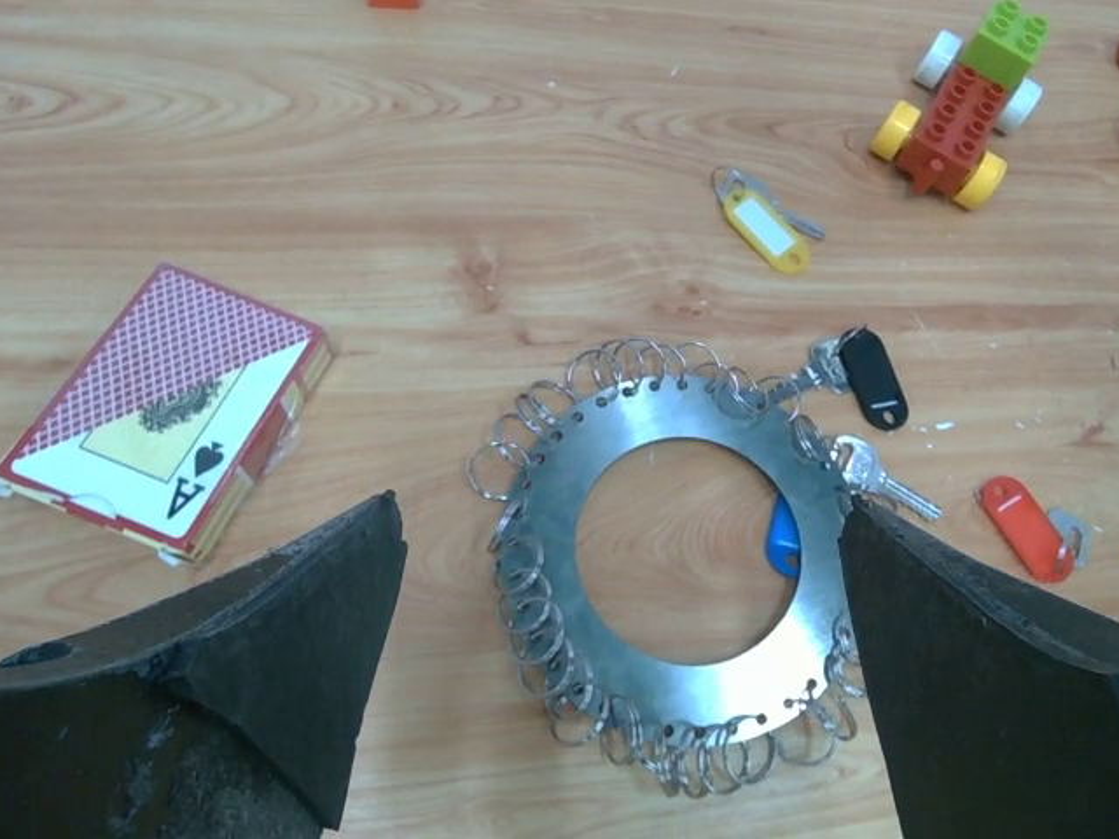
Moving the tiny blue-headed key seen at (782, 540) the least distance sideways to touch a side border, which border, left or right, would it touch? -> Right
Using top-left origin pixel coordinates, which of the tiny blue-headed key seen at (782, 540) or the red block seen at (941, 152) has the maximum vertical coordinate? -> The tiny blue-headed key
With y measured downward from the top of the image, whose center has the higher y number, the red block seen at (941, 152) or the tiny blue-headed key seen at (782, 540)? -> The tiny blue-headed key
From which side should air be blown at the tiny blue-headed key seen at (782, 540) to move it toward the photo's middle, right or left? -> Right
